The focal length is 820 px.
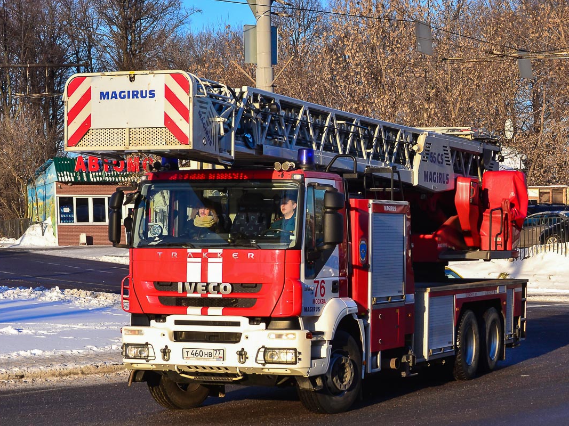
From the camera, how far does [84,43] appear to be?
55849 mm

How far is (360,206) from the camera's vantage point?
8944 millimetres

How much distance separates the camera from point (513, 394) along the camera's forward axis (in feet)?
31.8

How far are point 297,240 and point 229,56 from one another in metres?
43.3

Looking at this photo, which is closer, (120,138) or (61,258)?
(120,138)

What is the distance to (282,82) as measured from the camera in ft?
132

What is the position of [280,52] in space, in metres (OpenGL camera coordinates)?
(-0.23, 8.70, -44.72)

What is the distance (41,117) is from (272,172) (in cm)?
5108

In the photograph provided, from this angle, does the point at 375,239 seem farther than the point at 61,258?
No

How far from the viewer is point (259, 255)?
787 centimetres

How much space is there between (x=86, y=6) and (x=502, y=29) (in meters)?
28.7

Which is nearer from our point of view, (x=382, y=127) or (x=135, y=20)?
(x=382, y=127)

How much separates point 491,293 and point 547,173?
3108cm

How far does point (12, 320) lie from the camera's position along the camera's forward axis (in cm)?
1502

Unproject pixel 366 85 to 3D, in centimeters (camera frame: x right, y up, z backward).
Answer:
(358, 556, -3584)

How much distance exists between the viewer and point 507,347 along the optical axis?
13061 millimetres

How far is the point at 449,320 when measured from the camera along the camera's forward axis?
10.6 m

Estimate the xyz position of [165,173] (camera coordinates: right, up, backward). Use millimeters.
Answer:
(-1239, 412, -8562)

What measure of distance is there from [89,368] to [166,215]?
388cm

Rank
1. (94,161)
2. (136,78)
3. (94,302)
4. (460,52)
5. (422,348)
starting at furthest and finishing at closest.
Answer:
(94,161) > (460,52) > (94,302) > (422,348) > (136,78)

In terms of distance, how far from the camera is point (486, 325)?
11.8 meters

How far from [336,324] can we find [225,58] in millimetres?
43356

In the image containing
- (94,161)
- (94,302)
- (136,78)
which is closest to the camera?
(136,78)
